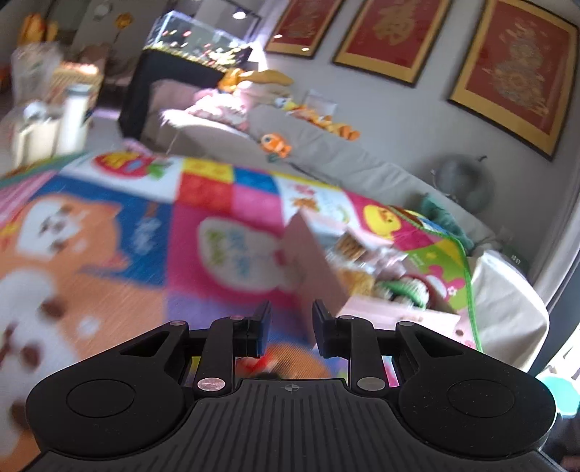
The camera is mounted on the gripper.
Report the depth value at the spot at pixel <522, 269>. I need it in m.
0.81 meters.
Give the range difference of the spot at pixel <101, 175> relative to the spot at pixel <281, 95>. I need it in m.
-1.54 meters.
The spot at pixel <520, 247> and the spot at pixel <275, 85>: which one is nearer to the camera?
The spot at pixel <520, 247>.
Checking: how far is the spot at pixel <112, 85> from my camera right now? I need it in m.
2.72 meters.
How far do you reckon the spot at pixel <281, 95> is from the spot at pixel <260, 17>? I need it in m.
1.34 meters.
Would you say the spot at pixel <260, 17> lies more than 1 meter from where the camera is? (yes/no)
Yes.
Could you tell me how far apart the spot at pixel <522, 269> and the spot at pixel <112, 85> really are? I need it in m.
4.55 meters.
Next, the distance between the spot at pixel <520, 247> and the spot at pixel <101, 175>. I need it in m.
1.55 meters.
